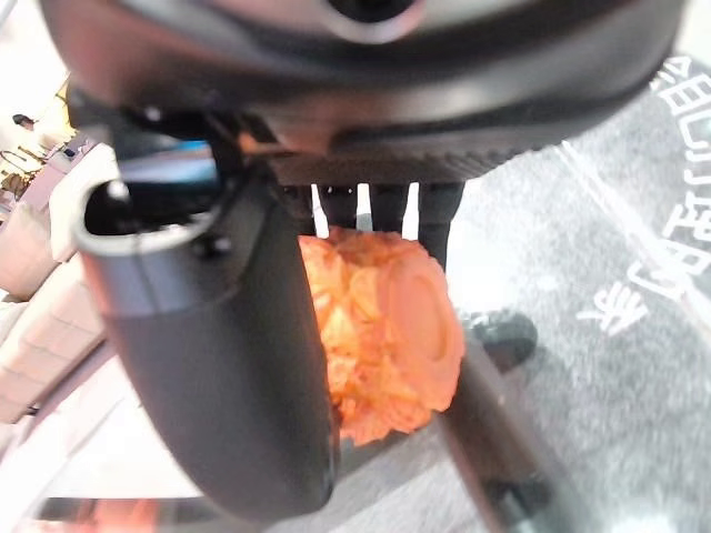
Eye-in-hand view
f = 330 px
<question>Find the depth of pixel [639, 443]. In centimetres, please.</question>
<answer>10.7 cm</answer>
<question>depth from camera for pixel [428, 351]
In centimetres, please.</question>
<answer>10.9 cm</answer>
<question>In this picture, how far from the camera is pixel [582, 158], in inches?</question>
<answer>6.7 in</answer>
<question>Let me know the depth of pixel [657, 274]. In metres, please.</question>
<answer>0.124 m</answer>
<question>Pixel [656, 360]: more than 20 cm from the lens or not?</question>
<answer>no</answer>
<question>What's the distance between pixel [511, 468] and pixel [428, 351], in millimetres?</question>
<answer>63 mm</answer>
